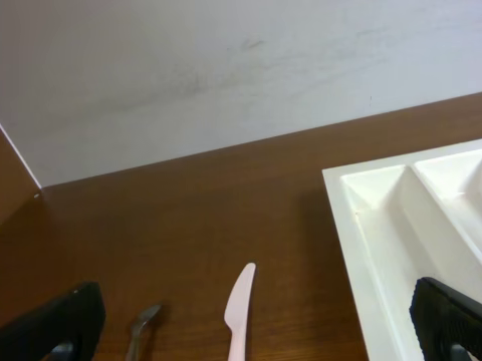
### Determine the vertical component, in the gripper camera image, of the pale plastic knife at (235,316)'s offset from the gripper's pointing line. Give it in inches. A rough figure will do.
down by 6

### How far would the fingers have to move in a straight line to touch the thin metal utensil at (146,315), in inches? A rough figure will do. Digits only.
10

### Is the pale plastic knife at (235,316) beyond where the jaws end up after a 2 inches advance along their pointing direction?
yes

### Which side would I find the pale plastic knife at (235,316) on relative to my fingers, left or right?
left

